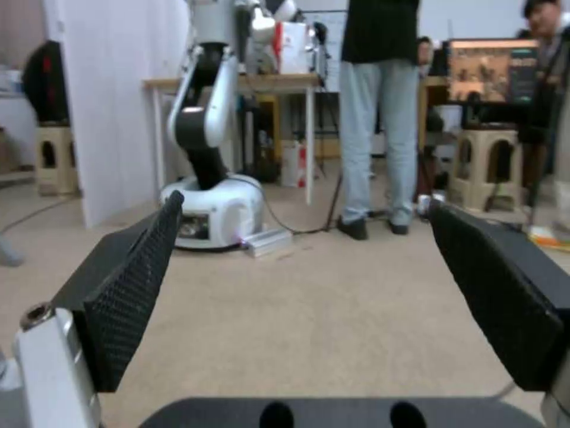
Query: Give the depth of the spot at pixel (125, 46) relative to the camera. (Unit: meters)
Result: Close to 1.908m.
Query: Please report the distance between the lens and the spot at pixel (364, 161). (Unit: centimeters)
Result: Roughly 140.7cm.
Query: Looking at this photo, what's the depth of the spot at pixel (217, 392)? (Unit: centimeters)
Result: The spot at pixel (217, 392) sits about 69.7cm away.
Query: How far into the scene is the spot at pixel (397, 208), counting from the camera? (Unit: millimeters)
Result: The camera is 1485mm from the spot at pixel (397, 208).
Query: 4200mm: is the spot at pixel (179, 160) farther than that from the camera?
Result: no
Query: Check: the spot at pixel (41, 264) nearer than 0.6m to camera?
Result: no
